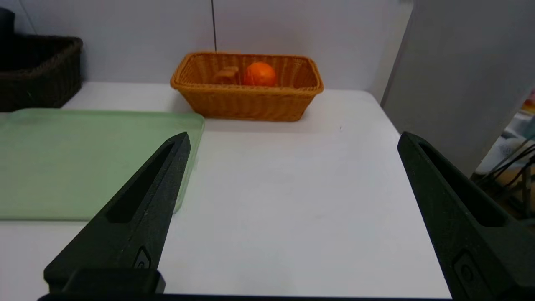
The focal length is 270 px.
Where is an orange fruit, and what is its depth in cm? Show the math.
Position in the image: (261, 76)
Edges: (245, 73), (275, 74)
Apparent size = √((275 - 245)² + (74 - 73)²) = 30 px
True size ≈ 6.5 cm
Distance from the camera = focal length × true size / apparent size = 270 × 6.5 / 30 = 58.5 cm
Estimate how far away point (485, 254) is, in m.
0.066
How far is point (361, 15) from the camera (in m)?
0.595
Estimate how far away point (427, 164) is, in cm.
9.3
